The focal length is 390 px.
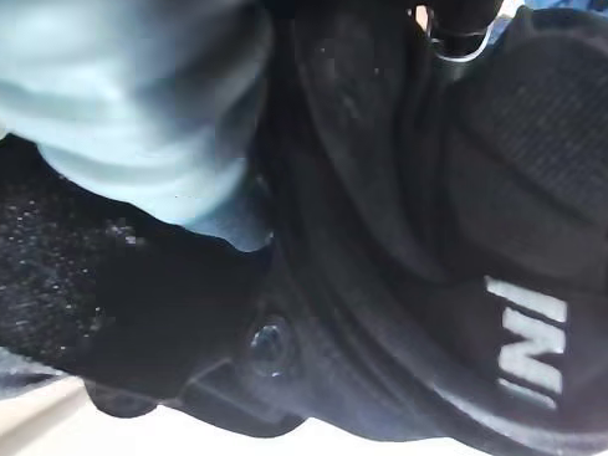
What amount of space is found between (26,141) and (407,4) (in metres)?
0.08

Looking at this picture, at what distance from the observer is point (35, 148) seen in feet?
0.28

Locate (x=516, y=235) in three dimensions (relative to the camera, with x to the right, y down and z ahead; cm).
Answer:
(3.9, 0.1, 7.2)

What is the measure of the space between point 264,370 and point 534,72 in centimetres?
8.4

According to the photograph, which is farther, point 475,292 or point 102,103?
point 475,292

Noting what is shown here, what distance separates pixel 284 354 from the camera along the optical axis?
3.59 inches

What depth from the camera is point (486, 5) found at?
77mm

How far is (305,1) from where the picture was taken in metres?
0.07

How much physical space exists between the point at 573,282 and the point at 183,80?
0.240 feet

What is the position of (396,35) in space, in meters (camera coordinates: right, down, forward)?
(0.018, -0.037, 0.077)

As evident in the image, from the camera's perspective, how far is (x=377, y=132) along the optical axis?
0.08 metres

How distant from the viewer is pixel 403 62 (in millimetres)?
78

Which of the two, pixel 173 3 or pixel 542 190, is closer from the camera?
pixel 173 3

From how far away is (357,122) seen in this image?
0.08 m

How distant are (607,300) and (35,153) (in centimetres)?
11.6

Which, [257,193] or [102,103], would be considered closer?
[102,103]

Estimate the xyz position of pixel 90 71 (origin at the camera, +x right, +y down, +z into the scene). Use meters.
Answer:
(-0.026, -0.019, 0.049)

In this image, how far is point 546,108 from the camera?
70 millimetres

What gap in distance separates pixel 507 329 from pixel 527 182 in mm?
27

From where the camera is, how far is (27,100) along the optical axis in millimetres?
55
